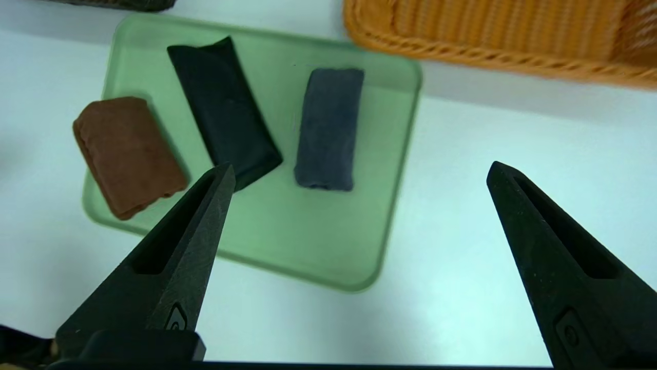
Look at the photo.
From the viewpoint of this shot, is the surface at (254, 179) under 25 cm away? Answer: No.
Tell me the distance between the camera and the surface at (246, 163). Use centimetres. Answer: Around 36.5 cm.
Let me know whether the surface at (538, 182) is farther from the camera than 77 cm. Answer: No.
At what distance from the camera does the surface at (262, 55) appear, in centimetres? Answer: Around 39.8 cm.
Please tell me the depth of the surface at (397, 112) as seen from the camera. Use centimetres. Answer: Around 37.1 cm.
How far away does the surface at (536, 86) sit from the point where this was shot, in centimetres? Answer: Around 34.9 cm.
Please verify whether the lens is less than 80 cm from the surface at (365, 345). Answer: Yes.
